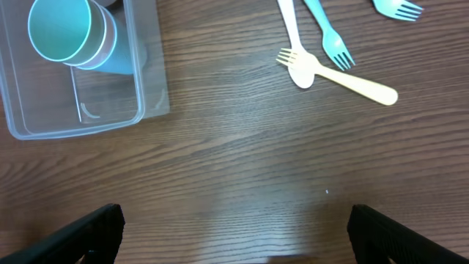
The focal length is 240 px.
Would the teal fork at (406, 10) survive a crop that discards the left half of the image?
(A) yes
(B) no
A
Suppose someone mistakenly exchanged the positions of the teal fork at (406, 10) and the white spoon at (302, 77). Would the teal fork at (406, 10) end up on the left or right of the white spoon at (302, 77) from this camera's view?
(A) right
(B) left
B
Was the camera aimed too far right to have the blue fork at (334, 47) centred?
(A) no
(B) yes
A
If this image is rotated 90 degrees clockwise, would the white spoon at (302, 77) end up above or below the gripper?
(A) below
(B) above
A
